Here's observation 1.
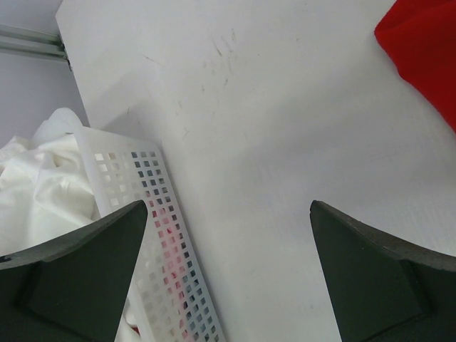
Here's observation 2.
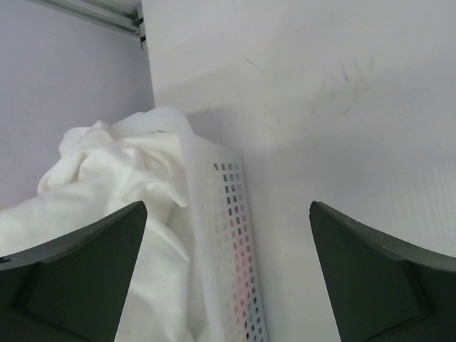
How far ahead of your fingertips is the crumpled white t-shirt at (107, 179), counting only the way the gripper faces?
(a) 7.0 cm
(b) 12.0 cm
a
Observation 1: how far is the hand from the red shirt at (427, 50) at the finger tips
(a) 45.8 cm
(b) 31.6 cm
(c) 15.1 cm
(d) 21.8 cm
c
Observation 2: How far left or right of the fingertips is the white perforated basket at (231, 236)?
Right: 0.4 cm.
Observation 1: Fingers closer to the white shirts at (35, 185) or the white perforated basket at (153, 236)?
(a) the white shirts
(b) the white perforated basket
b
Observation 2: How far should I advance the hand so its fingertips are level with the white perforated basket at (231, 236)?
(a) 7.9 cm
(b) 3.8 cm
b
